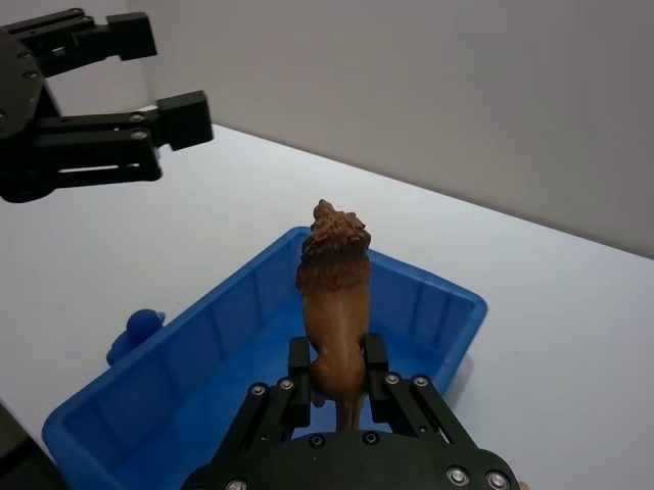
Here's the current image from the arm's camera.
From where this photo was taken, how far away is the spot at <156, 89> (millimetres)?
824 millimeters
How far are the spot at <156, 89> and the spot at <347, 34> from each other (millimetres)?
483 millimeters
Pick the nearer of the spot at <42, 244> and the spot at <446, 295>.
the spot at <446, 295>
How far is the spot at <347, 34> from where the picture was taken (millimetres)?
524 millimeters
What is the direct line distance between the spot at <492, 120> and the spot at <446, 295> (millimetres)?
273 millimeters
distance camera the spot at <492, 120>
In millimetres, please.
475 millimeters
